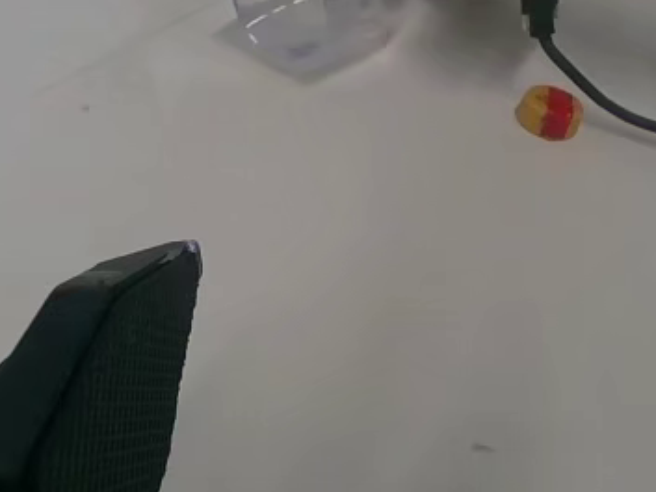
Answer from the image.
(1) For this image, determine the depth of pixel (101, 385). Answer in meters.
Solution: Maybe 0.072 meters.
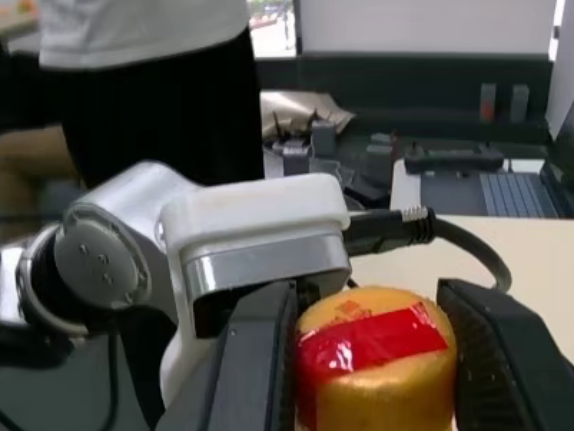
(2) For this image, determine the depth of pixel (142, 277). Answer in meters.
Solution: Maybe 0.258 meters.
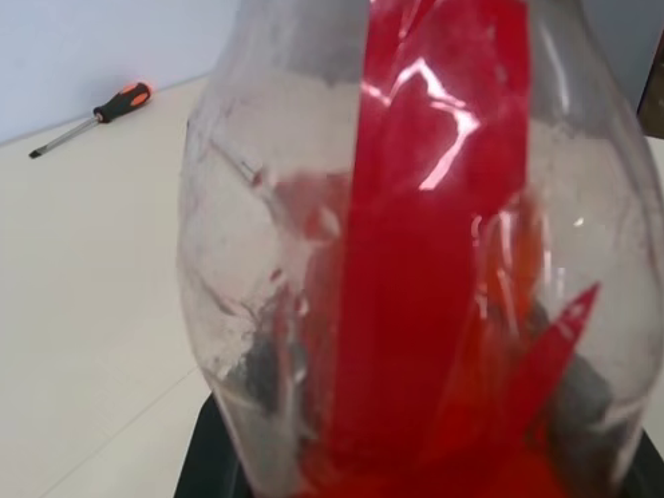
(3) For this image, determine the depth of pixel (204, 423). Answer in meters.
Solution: Maybe 0.070 meters.
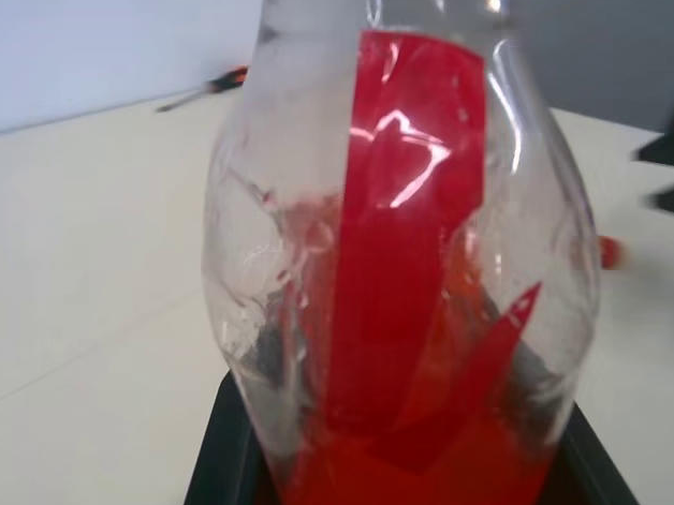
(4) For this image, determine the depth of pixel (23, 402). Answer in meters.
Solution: Maybe 0.225 meters.
